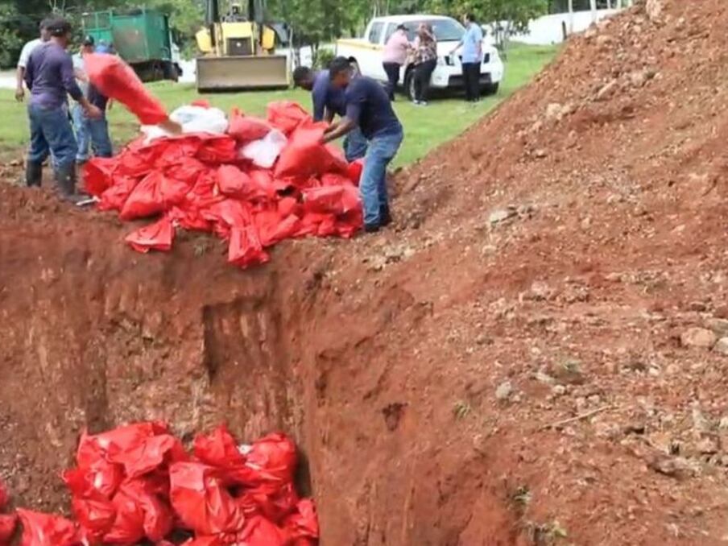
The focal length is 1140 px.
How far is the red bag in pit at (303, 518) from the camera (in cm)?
798.4
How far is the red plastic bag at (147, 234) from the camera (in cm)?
883.6
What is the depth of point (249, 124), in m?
9.484
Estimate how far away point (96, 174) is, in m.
9.562
